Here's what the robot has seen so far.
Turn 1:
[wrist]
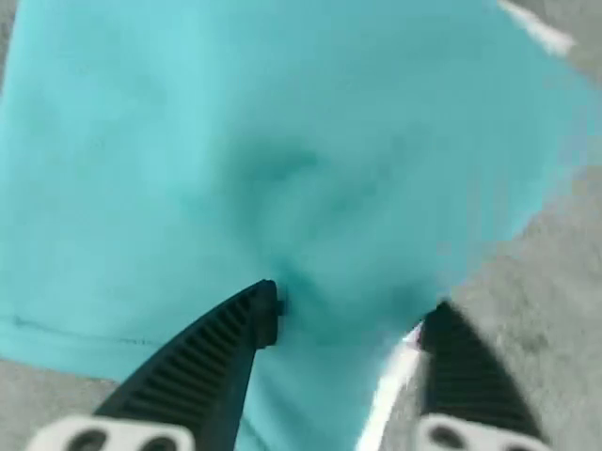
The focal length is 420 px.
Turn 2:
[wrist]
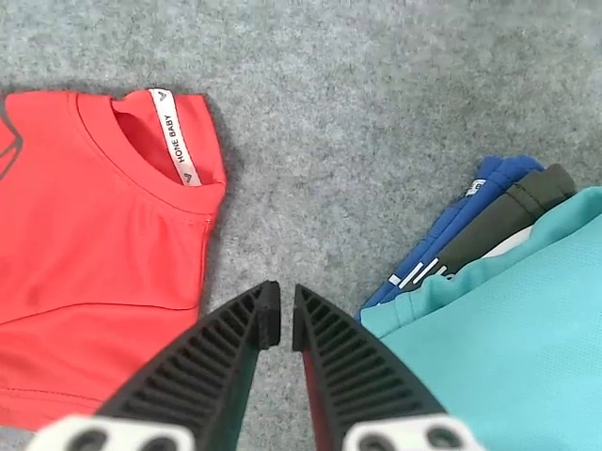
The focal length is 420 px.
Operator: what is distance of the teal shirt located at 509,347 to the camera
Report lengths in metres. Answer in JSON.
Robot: {"value_m": 0.186}
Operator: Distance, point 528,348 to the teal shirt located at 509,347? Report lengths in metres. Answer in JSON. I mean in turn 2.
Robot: {"value_m": 0.007}
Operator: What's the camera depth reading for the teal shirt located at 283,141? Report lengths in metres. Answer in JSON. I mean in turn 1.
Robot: {"value_m": 0.162}
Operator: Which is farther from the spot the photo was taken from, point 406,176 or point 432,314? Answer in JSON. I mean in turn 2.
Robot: {"value": "point 406,176"}
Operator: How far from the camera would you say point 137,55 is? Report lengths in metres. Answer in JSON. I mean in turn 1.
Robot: {"value_m": 0.162}
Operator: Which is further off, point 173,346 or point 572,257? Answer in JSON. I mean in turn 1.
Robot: {"value": "point 572,257"}
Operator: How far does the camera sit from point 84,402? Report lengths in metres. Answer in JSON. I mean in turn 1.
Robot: {"value_m": 0.232}
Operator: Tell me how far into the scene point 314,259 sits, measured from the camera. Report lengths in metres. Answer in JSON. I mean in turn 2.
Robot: {"value_m": 0.255}
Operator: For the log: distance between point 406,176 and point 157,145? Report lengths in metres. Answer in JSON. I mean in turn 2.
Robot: {"value_m": 0.142}
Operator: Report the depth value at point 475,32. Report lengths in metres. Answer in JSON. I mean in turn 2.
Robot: {"value_m": 0.242}
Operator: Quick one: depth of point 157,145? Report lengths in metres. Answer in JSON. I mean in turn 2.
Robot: {"value_m": 0.230}
